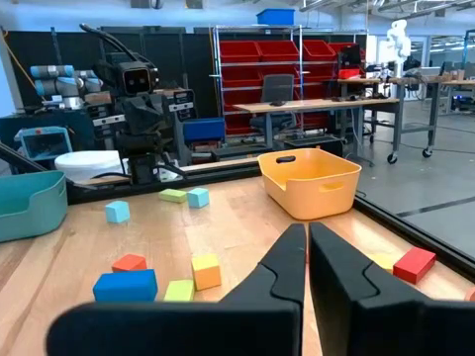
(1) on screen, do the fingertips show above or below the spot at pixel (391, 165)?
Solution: below
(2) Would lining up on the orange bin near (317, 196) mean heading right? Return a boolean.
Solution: true
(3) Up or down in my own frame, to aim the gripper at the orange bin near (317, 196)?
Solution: down
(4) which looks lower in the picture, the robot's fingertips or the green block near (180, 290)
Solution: the green block near (180, 290)
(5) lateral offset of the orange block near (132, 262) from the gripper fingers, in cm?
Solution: left: 19 centimetres
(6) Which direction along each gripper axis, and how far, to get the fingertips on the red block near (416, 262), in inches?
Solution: right: 6 inches, down: 7 inches, forward: 9 inches
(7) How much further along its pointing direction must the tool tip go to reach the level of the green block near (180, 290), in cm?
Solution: around 20 centimetres
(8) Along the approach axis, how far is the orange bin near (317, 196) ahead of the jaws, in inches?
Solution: around 15 inches
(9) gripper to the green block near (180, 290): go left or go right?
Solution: left
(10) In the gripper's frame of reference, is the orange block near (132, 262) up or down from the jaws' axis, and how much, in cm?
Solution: down: 18 centimetres
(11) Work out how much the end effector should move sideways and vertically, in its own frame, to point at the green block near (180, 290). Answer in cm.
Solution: left: 12 centimetres, down: 19 centimetres
